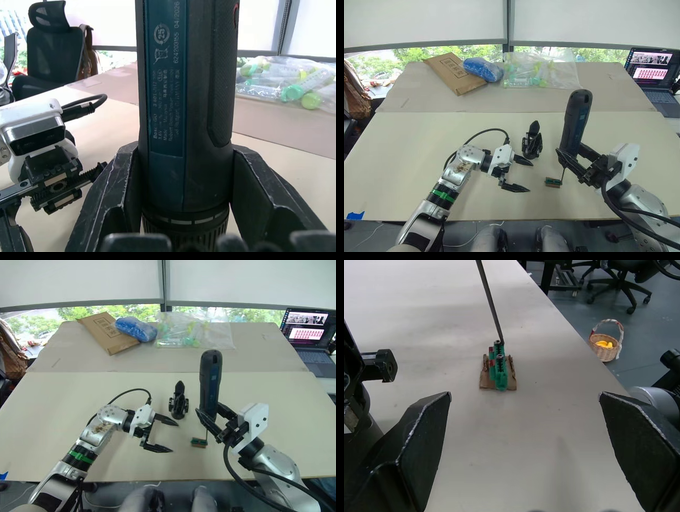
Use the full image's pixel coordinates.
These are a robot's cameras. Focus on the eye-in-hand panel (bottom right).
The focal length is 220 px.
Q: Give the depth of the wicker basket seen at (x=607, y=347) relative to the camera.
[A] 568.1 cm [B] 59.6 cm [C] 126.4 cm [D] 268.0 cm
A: [C] 126.4 cm
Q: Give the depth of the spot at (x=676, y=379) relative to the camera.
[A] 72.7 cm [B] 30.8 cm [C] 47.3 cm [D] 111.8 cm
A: [C] 47.3 cm
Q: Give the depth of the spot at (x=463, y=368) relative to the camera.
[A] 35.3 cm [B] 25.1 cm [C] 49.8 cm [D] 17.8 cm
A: [D] 17.8 cm
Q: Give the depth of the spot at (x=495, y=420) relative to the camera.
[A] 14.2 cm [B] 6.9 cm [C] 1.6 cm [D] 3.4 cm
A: [A] 14.2 cm
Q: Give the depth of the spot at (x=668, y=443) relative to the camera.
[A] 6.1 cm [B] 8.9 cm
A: [A] 6.1 cm
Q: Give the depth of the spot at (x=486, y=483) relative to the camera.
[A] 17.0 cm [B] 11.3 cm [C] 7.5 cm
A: [B] 11.3 cm
